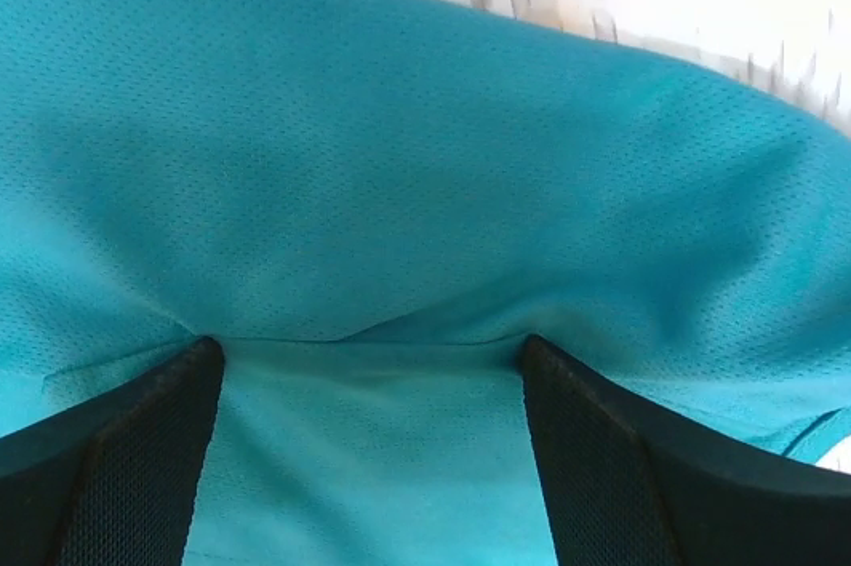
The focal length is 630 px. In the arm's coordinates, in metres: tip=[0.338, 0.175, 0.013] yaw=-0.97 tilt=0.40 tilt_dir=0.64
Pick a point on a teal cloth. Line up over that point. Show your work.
Teal cloth: pixel (147, 135)
Spot straight below the gripper: (369, 343)
Error right in the image ≈ -0.045 m
Error up in the image ≈ 0.051 m
Image right, in the arm's axes = (cos(yaw), sin(yaw)) = (cos(-0.97), sin(-0.97)) = (0.565, -0.825)
Image up, in the arm's axes = (-sin(yaw), cos(yaw)) = (0.825, 0.565)
Move = error right * image right + error up * image up = -0.045 * (0.565, -0.825) + 0.051 * (0.825, 0.565) = (0.017, 0.066) m
Target = tip + move = (0.338, 0.175) + (0.017, 0.066) = (0.355, 0.241) m
Length of the move = sqrt(0.017^2 + 0.066^2) = 0.068 m
Lined up before the move (within 0.02 m)? 0.068 >= 0.02, so no
